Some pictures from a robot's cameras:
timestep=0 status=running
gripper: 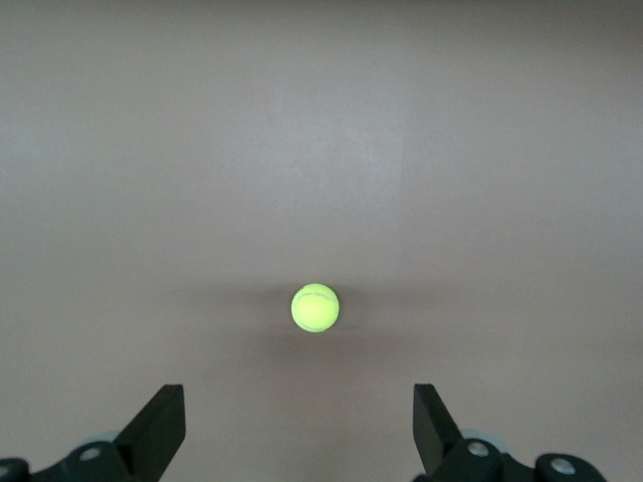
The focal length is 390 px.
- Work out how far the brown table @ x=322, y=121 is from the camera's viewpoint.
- 53.3 cm
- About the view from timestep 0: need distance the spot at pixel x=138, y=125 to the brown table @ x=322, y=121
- 25.6 cm
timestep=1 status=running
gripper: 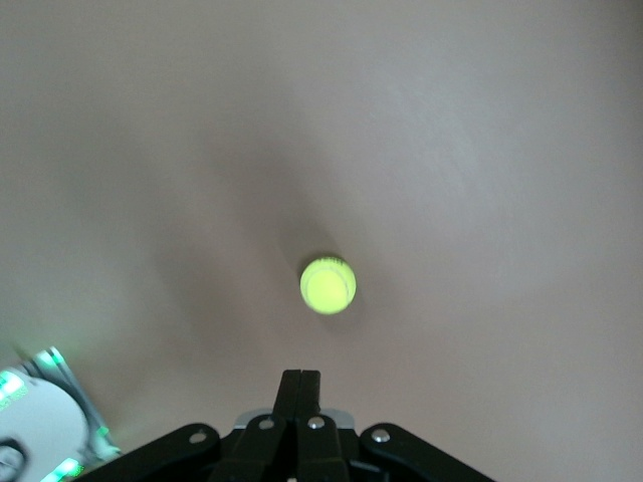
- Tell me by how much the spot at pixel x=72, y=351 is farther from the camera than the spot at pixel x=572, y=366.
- 7.5 cm
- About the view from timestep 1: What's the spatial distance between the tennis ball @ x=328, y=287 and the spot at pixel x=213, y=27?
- 31.0 cm
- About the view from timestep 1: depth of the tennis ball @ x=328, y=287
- 44.1 cm
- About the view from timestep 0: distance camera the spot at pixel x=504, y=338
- 57.0 cm
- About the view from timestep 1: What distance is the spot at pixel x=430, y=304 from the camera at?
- 46.8 cm
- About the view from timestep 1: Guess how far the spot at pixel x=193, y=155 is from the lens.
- 45.5 cm
